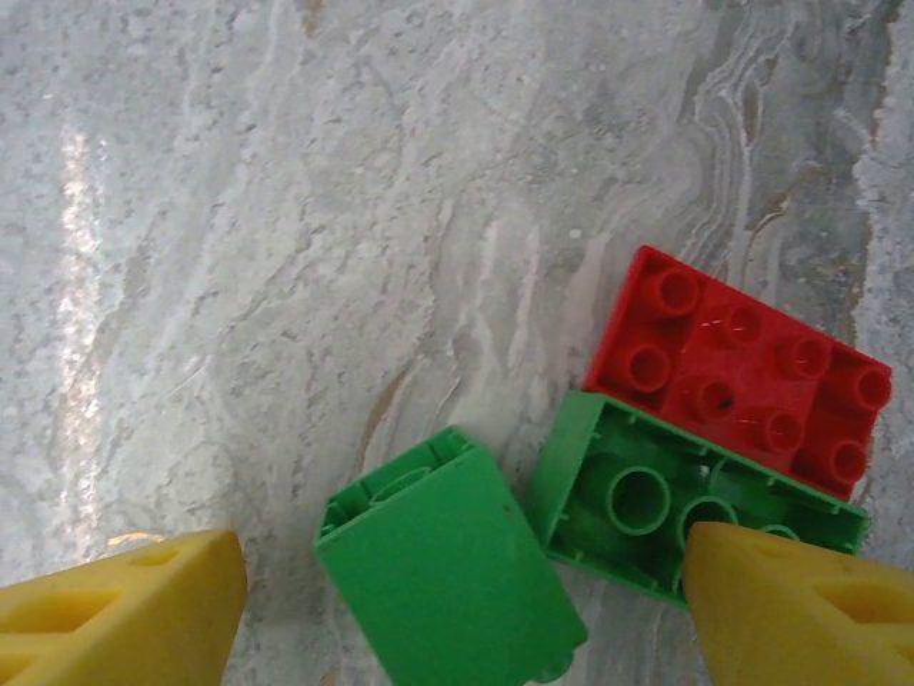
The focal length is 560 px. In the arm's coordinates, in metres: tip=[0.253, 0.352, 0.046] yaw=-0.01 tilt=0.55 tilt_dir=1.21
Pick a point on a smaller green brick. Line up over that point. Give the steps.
Smaller green brick: at (443, 570)
Where the gripper would land: (465, 554)
Error right in the picture ~ -0.004 m
Error up in the picture ~ -0.002 m
Picture right, in the arm's axes = (cos(yaw), sin(yaw)) = (cos(-0.01), sin(-0.01)) = (1.000, -0.010)
Picture up, in the arm's axes = (-sin(yaw), cos(yaw)) = (0.010, 1.000)
Move = error right * picture right + error up * picture up = -0.004 * (1.000, -0.010) + (-0.002) * (0.010, 1.000) = (-0.004, -0.002) m
Target = tip + move = (0.253, 0.352) + (-0.004, -0.002) = (0.249, 0.350) m
Distance to move = sqrt((-0.004)**2 + (-0.002)**2) = 0.004 m
Lined up before moving (within 0.02 m)? 0.004 < 0.02, so yes
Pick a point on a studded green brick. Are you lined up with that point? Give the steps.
Studded green brick: at (643, 500)
Where the gripper would land: (465, 554)
Error right in the picture ~ 0.038 m
Error up in the picture ~ 0.005 m
Picture right, in the arm's axes = (cos(yaw), sin(yaw)) = (cos(-0.01), sin(-0.01)) = (1.000, -0.010)
Picture up, in the arm's axes = (-sin(yaw), cos(yaw)) = (0.010, 1.000)
Move = error right * picture right + error up * picture up = 0.038 * (1.000, -0.010) + 0.005 * (0.010, 1.000) = (0.038, 0.005) m
Target = tip + move = (0.253, 0.352) + (0.038, 0.005) = (0.291, 0.357) m
Distance to move = sqrt(0.038**2 + 0.005**2) = 0.038 m
Lined up (within 0.02 m)? 0.038 >= 0.02, so no
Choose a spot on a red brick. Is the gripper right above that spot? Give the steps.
Red brick: at (743, 372)
Where the gripper would land: (465, 554)
Error right in the picture ~ 0.061 m
Error up in the picture ~ 0.030 m
Picture right, in the arm's axes = (cos(yaw), sin(yaw)) = (cos(-0.01), sin(-0.01)) = (1.000, -0.010)
Picture up, in the arm's axes = (-sin(yaw), cos(yaw)) = (0.010, 1.000)
Move = error right * picture right + error up * picture up = 0.061 * (1.000, -0.010) + 0.030 * (0.010, 1.000) = (0.061, 0.029) m
Target = tip + move = (0.253, 0.352) + (0.061, 0.029) = (0.314, 0.381) m
Distance to move = sqrt(0.061**2 + 0.029**2) = 0.068 m
Lined up (within 0.02 m)? 0.068 >= 0.02, so no
